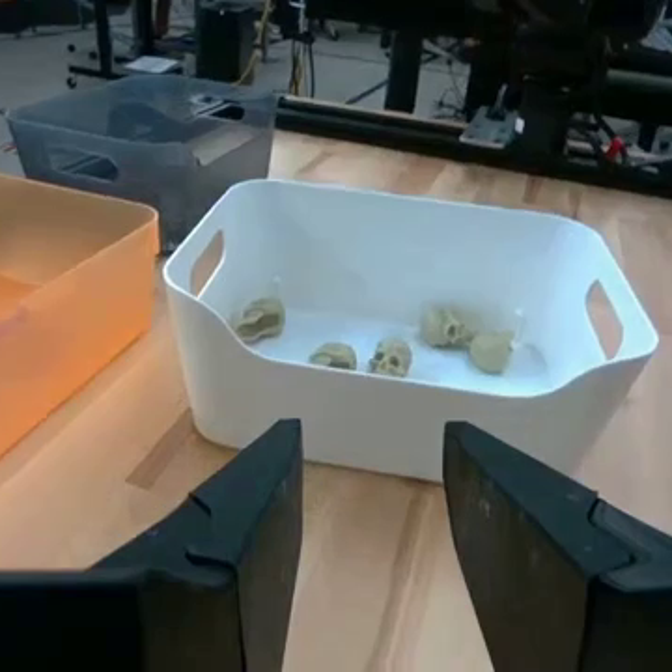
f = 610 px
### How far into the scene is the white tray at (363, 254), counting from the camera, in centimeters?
roughly 35.0 centimeters

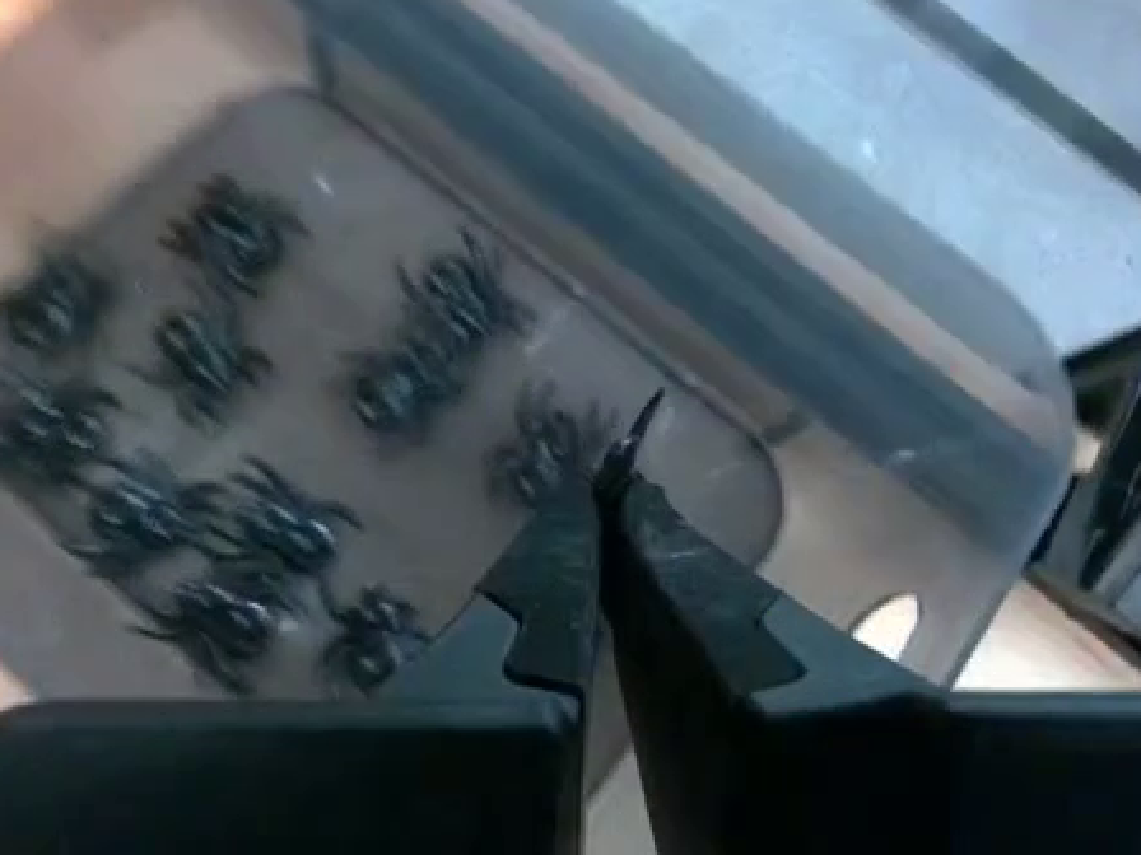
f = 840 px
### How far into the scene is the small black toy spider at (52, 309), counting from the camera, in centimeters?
roughly 19.4 centimeters

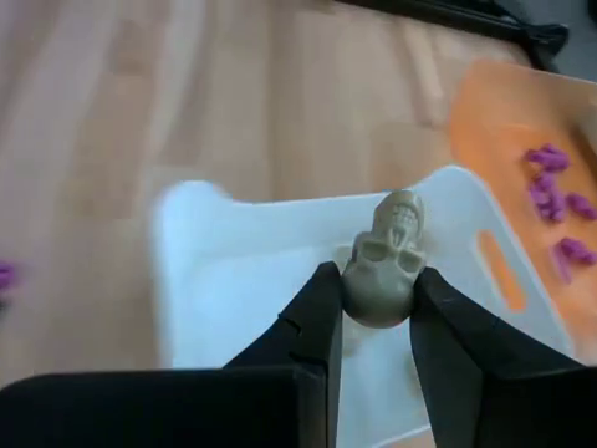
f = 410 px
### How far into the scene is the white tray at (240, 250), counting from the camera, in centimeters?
roughly 26.1 centimeters

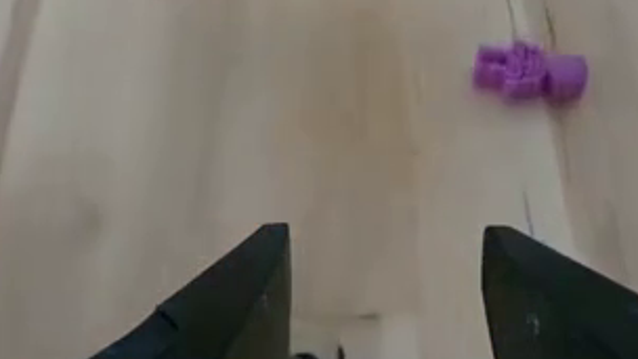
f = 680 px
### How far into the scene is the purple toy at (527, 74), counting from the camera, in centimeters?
roughly 20.9 centimeters

